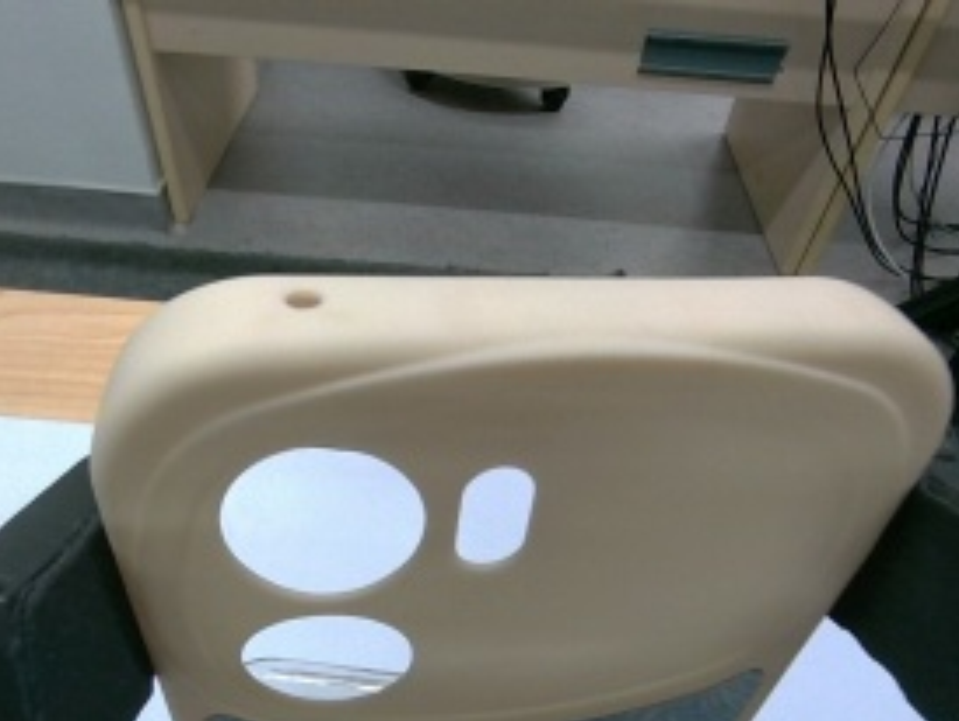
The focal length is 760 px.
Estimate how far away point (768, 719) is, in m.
0.215
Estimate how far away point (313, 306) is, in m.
0.066
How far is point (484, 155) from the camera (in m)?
1.705
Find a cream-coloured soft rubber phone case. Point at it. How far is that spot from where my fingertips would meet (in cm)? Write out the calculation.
Where the fingertips would meet: at (499, 462), depth ≈ 11.2 cm
Cream-coloured soft rubber phone case: at (712, 411), depth ≈ 6.7 cm
Forward = object depth - fingertip depth = 6.7 - 11.2 = -4.5 cm
Right of the fingertips ≈ 1.5 cm
Down from the fingertips ≈ -0.7 cm
Distance = √(forward² + right² + down²) = √((-4.5)² + 1.5² + (-0.7)²) = 4.8 cm
